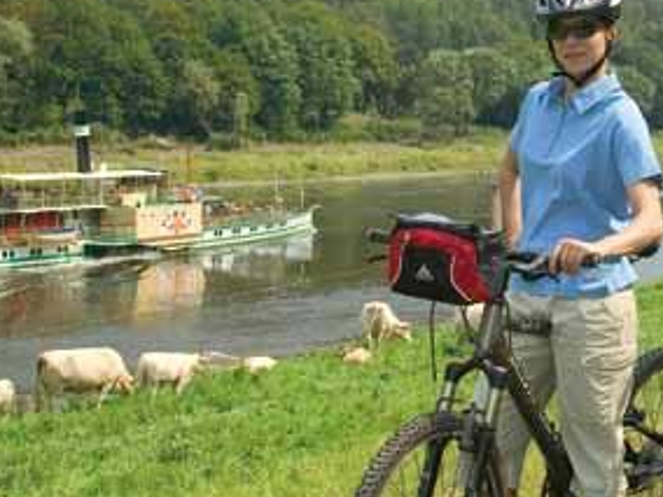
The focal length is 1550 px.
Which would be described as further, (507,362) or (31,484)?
(31,484)

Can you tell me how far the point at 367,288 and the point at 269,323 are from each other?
5653 mm

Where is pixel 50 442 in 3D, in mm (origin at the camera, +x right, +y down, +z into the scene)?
(-2734, 1904, 15553)

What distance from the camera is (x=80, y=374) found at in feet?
67.8

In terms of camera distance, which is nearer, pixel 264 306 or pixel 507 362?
pixel 507 362

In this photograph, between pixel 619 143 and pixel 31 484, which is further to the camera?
pixel 31 484

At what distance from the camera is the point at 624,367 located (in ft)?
15.0

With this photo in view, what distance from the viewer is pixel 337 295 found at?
35509mm

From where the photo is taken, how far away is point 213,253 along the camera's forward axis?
4945 centimetres

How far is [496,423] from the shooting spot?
4.46 metres

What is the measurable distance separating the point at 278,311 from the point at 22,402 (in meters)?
12.5

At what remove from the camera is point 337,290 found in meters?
36.5

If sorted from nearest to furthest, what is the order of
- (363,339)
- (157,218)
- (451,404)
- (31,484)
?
(451,404) < (31,484) < (363,339) < (157,218)

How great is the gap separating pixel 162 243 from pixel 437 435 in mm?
45967

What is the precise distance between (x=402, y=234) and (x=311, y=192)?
7292 centimetres

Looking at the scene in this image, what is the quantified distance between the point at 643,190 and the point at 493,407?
764 mm

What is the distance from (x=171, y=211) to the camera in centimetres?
5066

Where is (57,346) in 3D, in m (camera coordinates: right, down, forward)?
(-5.02, 1.82, 29.33)

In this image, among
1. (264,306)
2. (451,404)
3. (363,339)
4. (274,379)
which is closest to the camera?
(451,404)

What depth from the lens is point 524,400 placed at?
4565 millimetres

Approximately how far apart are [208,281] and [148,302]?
4.48m

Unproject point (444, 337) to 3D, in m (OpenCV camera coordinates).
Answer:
(1.57, 1.23, 21.52)

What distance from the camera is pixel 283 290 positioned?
37.4m
